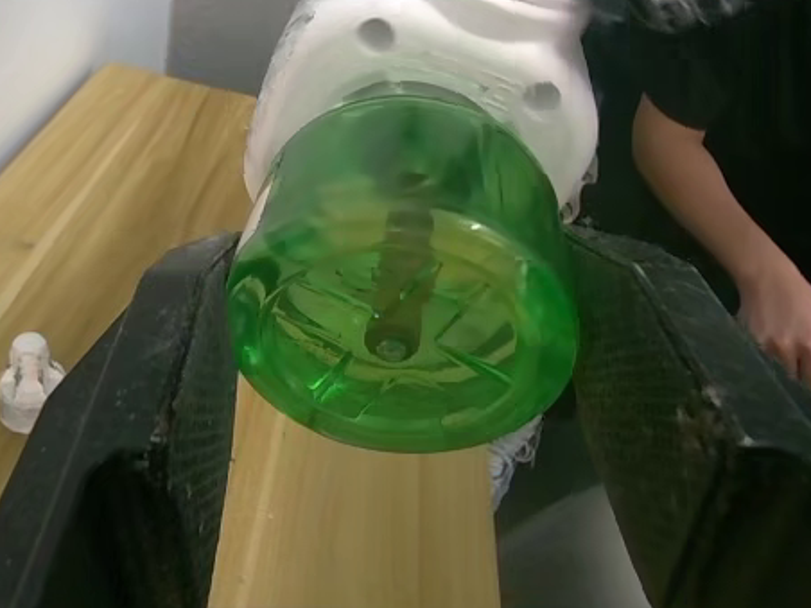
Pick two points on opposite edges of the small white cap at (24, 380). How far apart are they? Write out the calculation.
True size ≈ 3.7 cm
Endpoints: (0, 420), (46, 345)
Apparent size = √((46 - 0)² + (420 - 345)²) = 88 px
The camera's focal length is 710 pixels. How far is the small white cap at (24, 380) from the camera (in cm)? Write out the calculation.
Depth = focal length · true size / apparent size = 710 · 3.7 / 88 = 29.9 cm
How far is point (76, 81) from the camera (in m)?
0.516
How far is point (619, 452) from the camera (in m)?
0.077
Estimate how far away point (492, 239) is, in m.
0.075
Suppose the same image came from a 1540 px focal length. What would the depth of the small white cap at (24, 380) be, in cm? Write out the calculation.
Depth = focal length · true size / apparent size = 1540 · 3.7 / 88 = 64.8 cm
